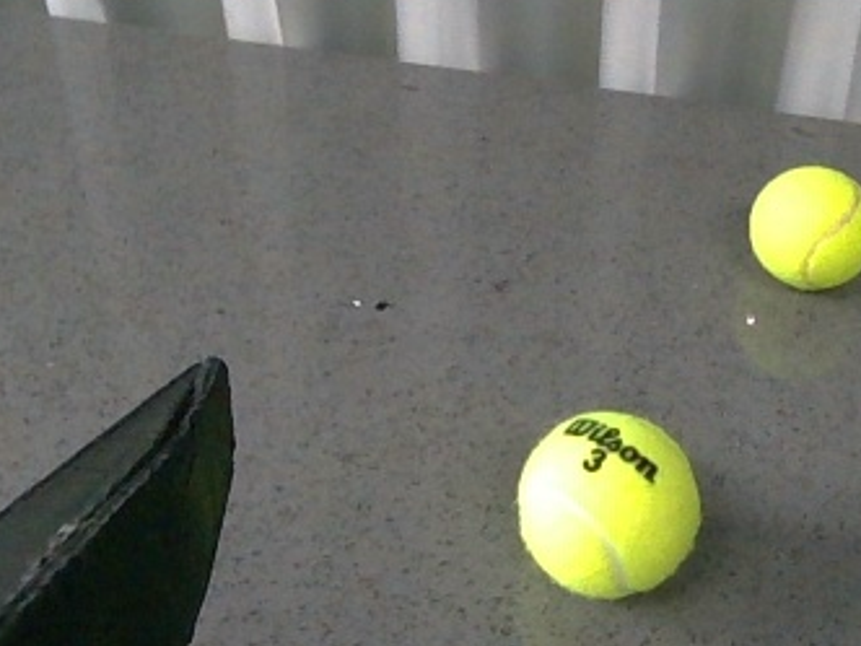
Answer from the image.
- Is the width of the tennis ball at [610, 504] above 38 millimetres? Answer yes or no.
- Yes.
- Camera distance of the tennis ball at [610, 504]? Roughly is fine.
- 358 millimetres.
